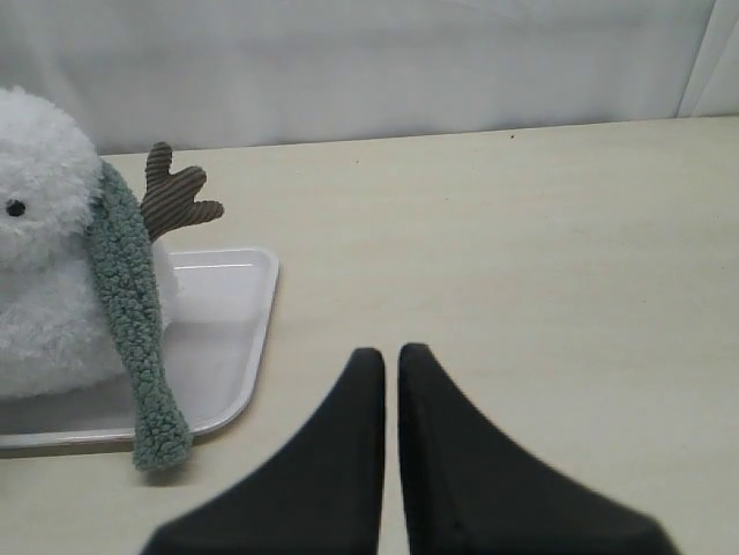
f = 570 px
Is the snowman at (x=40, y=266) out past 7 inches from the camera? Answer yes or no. yes
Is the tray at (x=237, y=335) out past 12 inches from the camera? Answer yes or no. yes
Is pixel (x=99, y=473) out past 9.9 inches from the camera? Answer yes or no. yes
